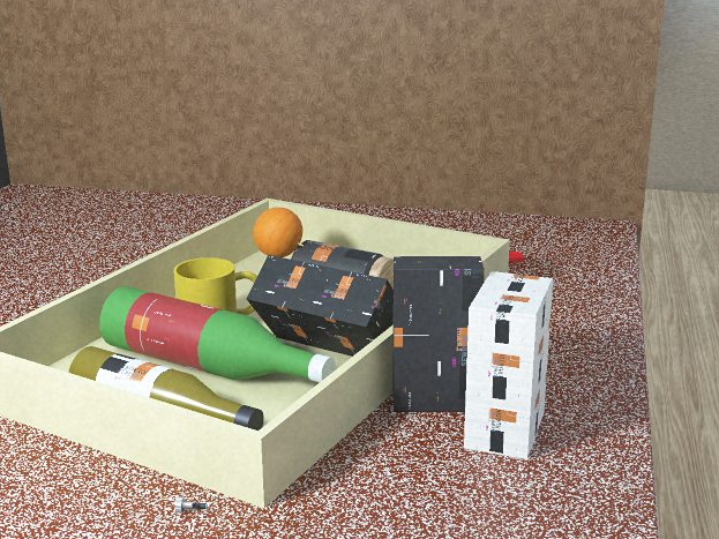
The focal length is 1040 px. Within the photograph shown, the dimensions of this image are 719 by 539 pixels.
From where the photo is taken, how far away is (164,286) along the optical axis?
1.413m

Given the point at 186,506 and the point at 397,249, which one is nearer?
the point at 186,506

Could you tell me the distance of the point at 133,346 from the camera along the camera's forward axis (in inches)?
48.82

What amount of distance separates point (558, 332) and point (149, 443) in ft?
1.832

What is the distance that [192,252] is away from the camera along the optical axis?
1.454 meters

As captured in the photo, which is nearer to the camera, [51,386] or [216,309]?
[51,386]

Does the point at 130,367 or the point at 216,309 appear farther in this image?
the point at 216,309

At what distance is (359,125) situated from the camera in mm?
1770

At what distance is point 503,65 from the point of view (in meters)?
1.683

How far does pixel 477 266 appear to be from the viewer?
3.573ft

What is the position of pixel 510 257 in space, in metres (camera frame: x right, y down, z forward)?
(0.224, -0.017, 1.555)

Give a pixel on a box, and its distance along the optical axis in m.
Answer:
(507,364), 1.023 m

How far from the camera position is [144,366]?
43.65 inches

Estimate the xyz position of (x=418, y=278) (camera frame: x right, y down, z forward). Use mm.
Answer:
(61, 10, 1085)

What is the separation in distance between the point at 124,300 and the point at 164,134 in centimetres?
67.2

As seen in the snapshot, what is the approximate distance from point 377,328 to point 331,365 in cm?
7.4

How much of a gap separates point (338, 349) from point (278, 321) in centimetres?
8.0

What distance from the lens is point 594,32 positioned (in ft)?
5.365

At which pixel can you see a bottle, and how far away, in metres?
(202, 337), 1.181 metres
